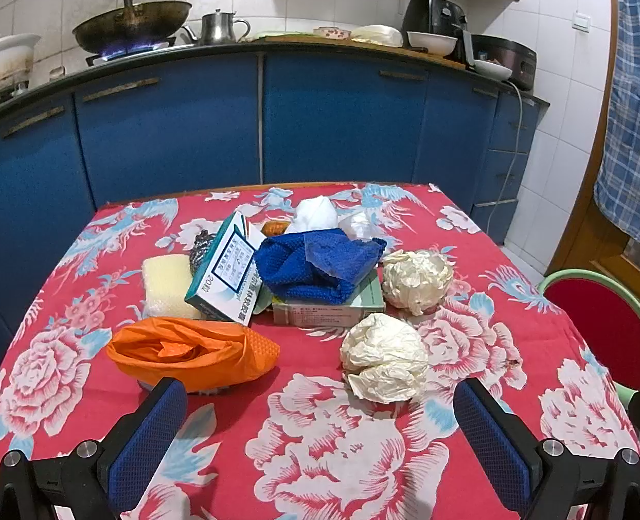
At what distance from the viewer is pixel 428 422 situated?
0.579ft

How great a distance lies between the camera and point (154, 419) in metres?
0.078

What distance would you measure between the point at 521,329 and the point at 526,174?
1.358 metres

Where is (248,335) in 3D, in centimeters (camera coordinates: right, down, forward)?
(-4.1, 4.3, 17.7)

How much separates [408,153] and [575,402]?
807mm

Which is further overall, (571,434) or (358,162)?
(358,162)

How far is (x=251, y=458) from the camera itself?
156mm

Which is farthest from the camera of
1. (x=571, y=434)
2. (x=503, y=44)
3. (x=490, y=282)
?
(x=503, y=44)

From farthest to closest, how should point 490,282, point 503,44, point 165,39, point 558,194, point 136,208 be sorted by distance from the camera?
point 558,194, point 503,44, point 165,39, point 136,208, point 490,282

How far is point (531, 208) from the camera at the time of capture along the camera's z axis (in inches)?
49.70

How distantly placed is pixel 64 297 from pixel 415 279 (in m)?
0.350

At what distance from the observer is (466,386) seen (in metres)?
0.097

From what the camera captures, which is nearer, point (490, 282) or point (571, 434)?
point (571, 434)

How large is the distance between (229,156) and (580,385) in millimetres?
693

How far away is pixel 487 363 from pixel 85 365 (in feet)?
1.057

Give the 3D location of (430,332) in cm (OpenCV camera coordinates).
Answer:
(9.0, 5.8, 24.4)

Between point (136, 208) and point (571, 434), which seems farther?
point (136, 208)

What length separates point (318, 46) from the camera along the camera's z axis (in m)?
0.570

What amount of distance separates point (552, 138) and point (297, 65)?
1.178m

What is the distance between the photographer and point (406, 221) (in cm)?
39.8

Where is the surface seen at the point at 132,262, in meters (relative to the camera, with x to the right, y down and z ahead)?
(-0.209, -0.002, 0.313)

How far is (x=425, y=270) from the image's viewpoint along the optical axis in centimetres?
23.2

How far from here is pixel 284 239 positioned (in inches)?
9.08
